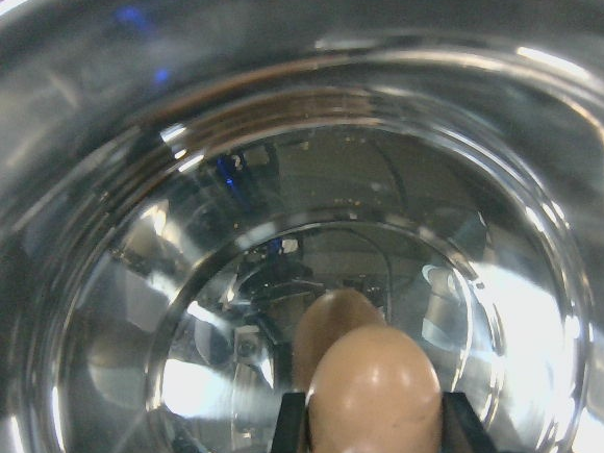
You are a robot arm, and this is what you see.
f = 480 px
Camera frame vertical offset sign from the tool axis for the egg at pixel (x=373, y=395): up
